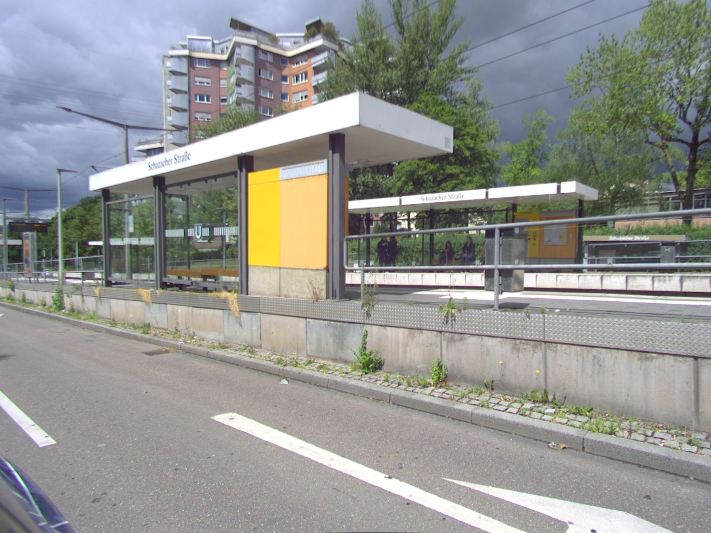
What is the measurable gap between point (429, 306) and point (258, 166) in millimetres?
5149

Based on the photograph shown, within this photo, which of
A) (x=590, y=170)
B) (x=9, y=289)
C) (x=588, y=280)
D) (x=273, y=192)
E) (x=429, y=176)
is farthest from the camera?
(x=429, y=176)

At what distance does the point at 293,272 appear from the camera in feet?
22.7

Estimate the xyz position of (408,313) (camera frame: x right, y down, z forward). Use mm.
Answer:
(646, 558, 5350)

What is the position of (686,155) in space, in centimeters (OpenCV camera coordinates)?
(2260, -738, 2932)

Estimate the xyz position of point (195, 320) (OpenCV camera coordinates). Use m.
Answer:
(-3.20, 1.04, 9.06)

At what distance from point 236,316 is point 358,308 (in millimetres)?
2948

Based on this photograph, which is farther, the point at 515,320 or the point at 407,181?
the point at 407,181

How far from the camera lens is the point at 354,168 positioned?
6717 mm

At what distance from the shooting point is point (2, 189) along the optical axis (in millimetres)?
46117

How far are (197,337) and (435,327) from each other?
5.61 meters

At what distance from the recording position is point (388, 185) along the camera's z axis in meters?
36.2

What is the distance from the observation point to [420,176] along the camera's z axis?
115ft

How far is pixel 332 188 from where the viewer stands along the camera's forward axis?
624 centimetres

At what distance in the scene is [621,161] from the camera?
104ft

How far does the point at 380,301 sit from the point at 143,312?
7.37 metres

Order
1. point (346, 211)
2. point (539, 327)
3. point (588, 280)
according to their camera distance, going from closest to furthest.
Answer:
1. point (539, 327)
2. point (346, 211)
3. point (588, 280)

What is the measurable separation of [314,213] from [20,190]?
53192mm

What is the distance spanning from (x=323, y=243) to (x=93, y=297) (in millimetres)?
10228

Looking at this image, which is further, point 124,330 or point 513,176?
point 513,176

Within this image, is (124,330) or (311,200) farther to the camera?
(124,330)

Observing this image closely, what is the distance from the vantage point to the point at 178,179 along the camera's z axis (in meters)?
10.6

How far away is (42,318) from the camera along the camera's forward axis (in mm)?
15087
